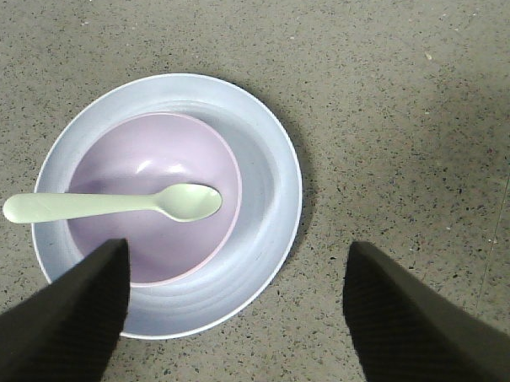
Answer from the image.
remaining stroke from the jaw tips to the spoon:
7.9 inches
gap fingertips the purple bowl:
9.9 inches
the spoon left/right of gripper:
Left
